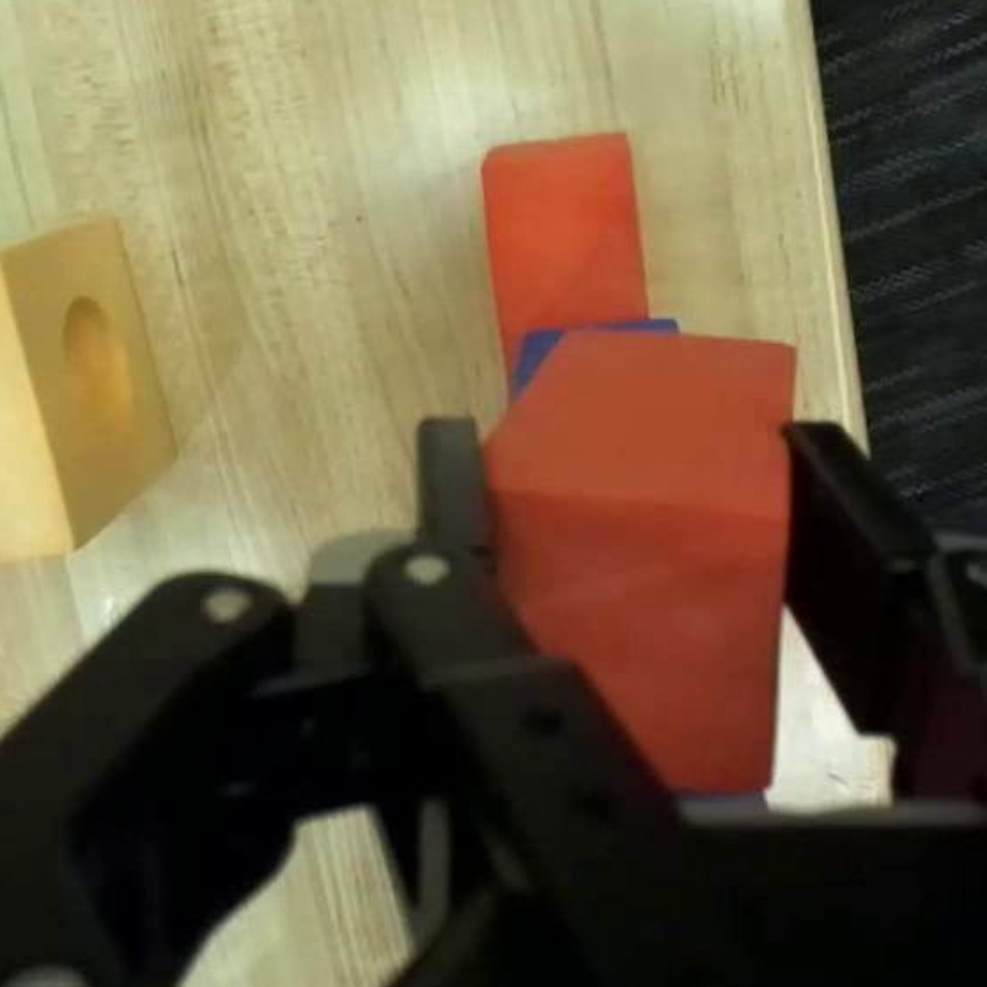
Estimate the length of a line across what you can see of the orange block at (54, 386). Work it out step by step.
True size ≈ 7.4 cm
Opposite edges: (19, 243), (92, 537)
Size in the image = √((92 − 19)² + (537 − 243)²) = 303 px
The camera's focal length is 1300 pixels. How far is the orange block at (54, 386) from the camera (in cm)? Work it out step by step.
Distance = focal length × true size ÷ size in the image = 1300 × 7.4 ÷ 303 = 31.7 cm
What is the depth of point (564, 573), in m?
0.159
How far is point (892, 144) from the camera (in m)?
1.283
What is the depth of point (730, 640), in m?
0.155
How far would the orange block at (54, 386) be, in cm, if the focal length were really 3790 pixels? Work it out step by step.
Distance = focal length × true size ÷ size in the image = 3790 × 7.4 ÷ 303 = 92.6 cm
